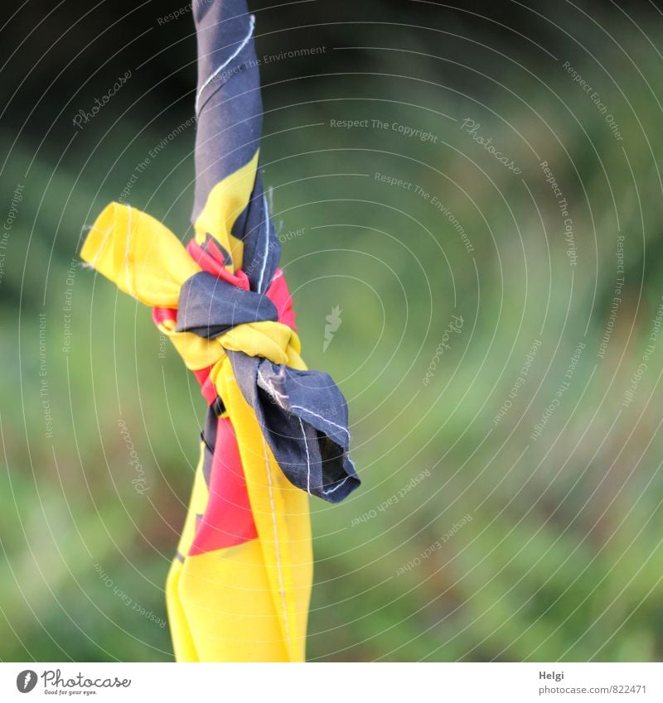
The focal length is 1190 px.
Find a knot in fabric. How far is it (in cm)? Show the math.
Position in the image: (235, 319)
Edge pixels: (181, 291), (298, 352)
Apparent size = √((298 − 181)² + (352 − 291)²) = 132 px
True size ≈ 5.5 cm
Distance = focal length × true size ÷ apparent size = 1190 × 5.5 ÷ 132 = 49.6 cm
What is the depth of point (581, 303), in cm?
64.4
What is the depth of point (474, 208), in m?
0.65
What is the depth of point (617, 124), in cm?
64.5
